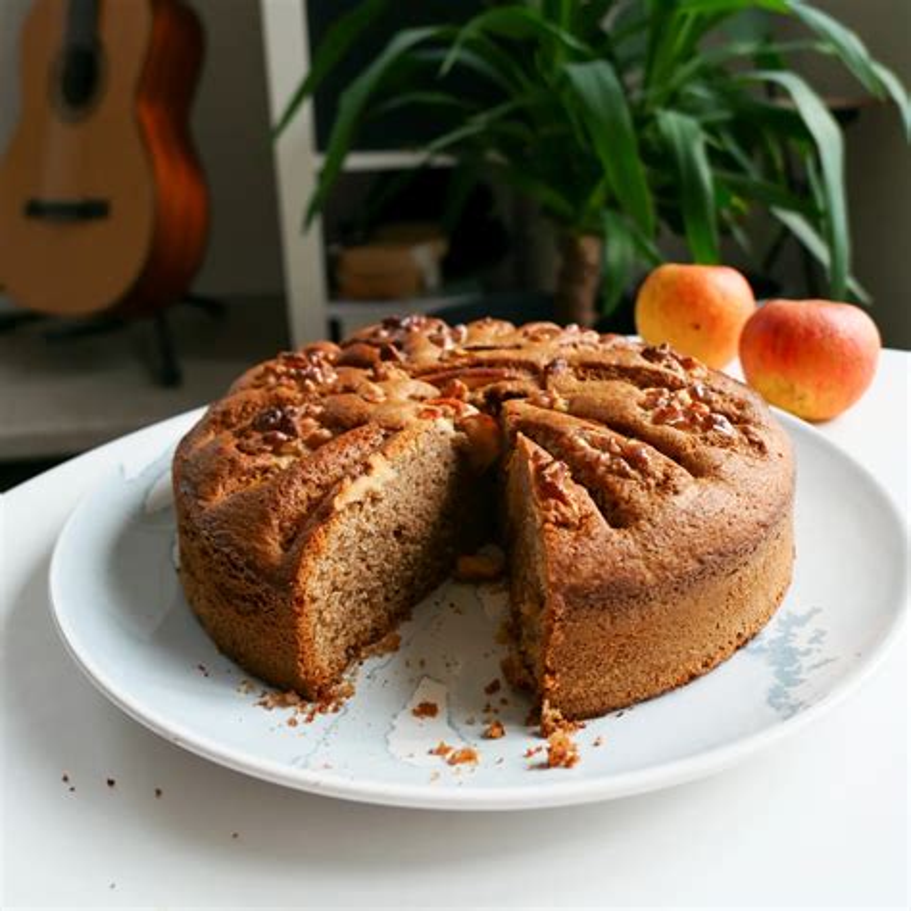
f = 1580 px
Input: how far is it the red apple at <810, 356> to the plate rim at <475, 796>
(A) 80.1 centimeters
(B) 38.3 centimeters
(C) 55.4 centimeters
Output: B
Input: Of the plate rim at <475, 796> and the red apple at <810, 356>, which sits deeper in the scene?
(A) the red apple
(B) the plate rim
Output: A
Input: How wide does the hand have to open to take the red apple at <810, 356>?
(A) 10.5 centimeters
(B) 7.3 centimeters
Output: B
